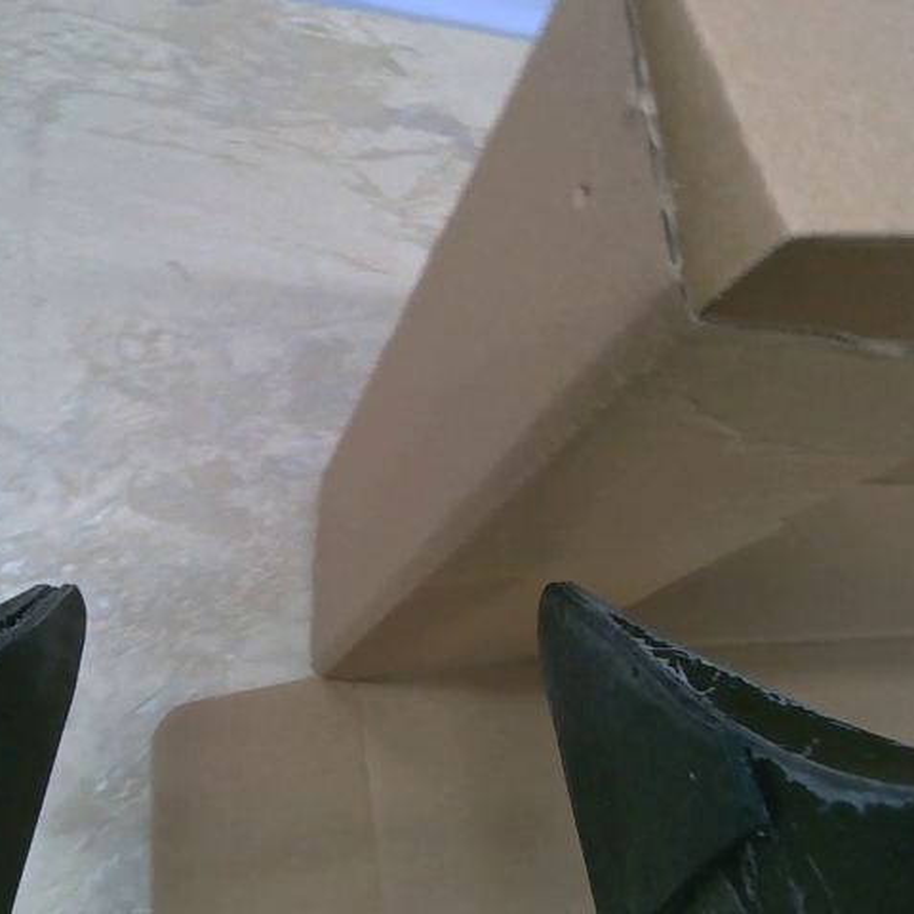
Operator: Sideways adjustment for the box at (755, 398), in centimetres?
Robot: Right 5.6 cm.
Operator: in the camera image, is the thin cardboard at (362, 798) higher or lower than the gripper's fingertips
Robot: Lower.
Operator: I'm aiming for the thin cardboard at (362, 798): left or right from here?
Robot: Right.
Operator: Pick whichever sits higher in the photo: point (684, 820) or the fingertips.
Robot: The fingertips.
